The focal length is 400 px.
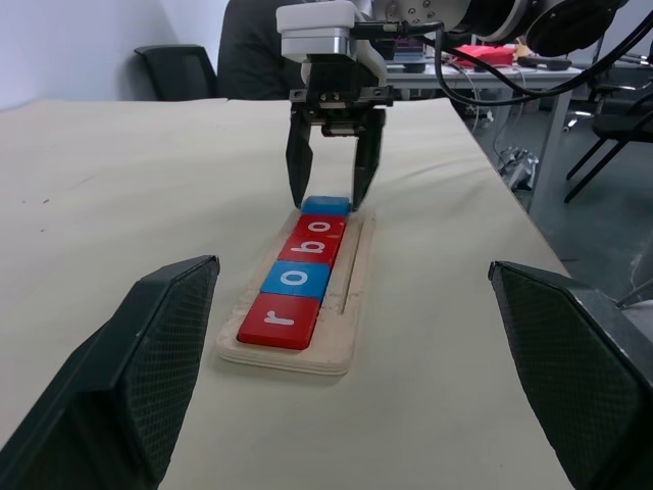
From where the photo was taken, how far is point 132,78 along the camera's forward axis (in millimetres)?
883

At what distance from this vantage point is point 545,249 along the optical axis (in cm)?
25.0

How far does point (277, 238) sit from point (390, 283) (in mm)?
74

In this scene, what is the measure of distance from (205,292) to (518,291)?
0.070m

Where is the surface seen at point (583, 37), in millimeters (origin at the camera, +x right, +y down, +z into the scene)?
(171, -140, 263)

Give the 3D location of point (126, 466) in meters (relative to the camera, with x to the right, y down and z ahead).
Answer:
(-0.031, 0.034, 0.061)

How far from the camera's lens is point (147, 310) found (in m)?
0.067

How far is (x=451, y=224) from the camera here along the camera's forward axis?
0.277 meters

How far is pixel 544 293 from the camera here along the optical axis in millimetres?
77

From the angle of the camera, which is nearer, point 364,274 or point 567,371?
point 567,371

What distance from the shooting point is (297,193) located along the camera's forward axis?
0.897 feet

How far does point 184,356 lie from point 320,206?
196 millimetres

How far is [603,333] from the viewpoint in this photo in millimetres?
63

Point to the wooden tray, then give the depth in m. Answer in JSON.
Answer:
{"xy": [347, 305], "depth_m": 0.186}

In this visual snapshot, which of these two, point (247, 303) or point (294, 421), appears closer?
point (294, 421)

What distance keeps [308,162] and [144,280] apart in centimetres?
21.0

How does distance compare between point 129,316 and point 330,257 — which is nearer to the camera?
point 129,316

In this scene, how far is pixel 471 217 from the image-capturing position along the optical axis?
11.24 inches
